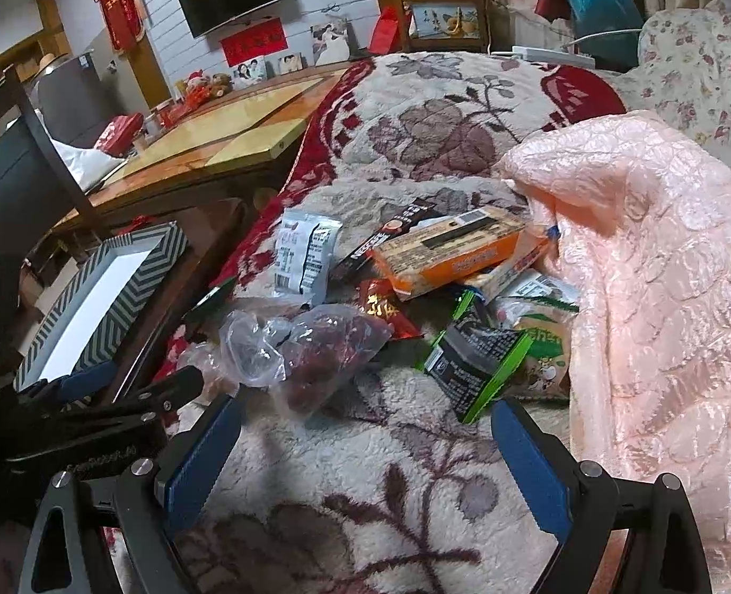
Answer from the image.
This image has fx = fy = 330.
**At which pixel can you see an orange box, and how far away, in cm?**
<454, 255>, 20.4cm

**What's the distance to the point at <551, 348> from the camera position?**
17.2cm

**Looking at this photo, what's the depth of the point at <315, 388>?**
18.4cm

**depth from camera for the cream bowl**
This photo doesn't show any cream bowl.

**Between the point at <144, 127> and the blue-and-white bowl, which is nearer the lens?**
This image doesn't seem to have a blue-and-white bowl in it.

